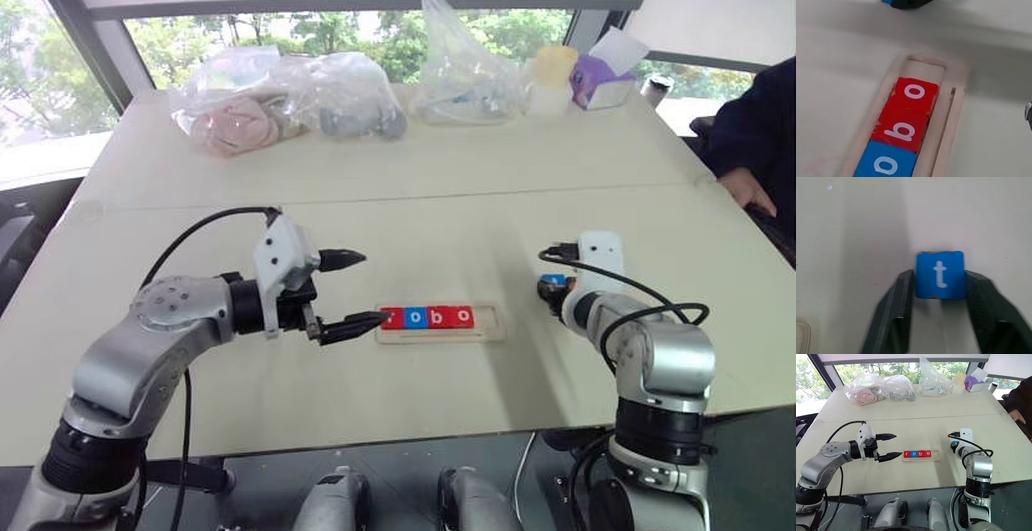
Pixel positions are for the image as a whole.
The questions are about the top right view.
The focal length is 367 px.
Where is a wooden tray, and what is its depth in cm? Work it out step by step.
Position in the image: (939, 170)
Endpoints: (853, 141), (944, 175)
Span in the image = √((944 − 853)² + (175 − 141)²) = 97 px
Actual span ≈ 5.9 cm
Distance from the camera = focal length × actual span / span in the image = 367 × 5.9 / 97 = 22.3 cm
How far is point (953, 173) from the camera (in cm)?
22.0
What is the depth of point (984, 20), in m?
0.340
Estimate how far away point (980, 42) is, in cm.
31.5
